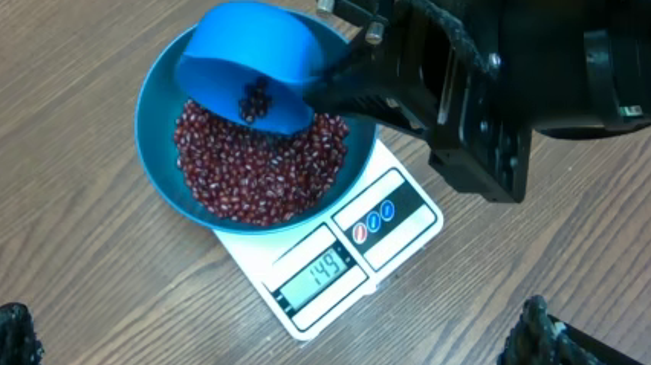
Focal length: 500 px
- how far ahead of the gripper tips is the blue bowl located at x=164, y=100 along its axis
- Around 28.1 cm to go.
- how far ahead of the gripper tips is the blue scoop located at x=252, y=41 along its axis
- Around 18.9 cm to go.
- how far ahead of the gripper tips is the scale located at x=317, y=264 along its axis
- Around 24.0 cm to go.
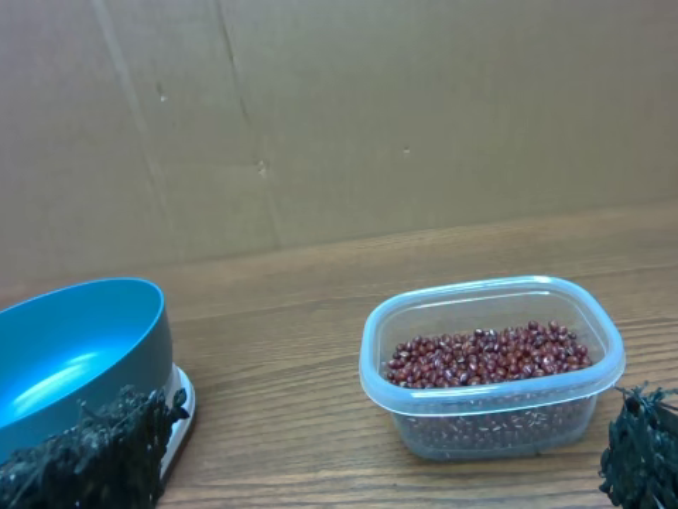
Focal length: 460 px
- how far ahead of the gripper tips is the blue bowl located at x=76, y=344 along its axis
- Around 23.5 cm to go.
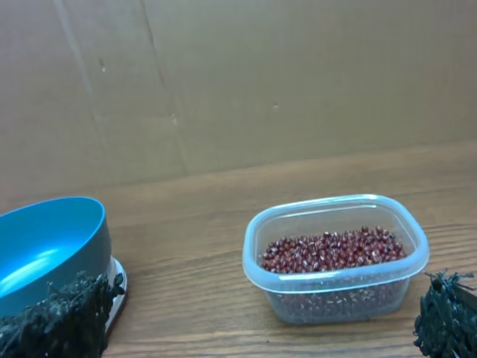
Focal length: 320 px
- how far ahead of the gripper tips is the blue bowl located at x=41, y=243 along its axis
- Around 23.3 cm to go.
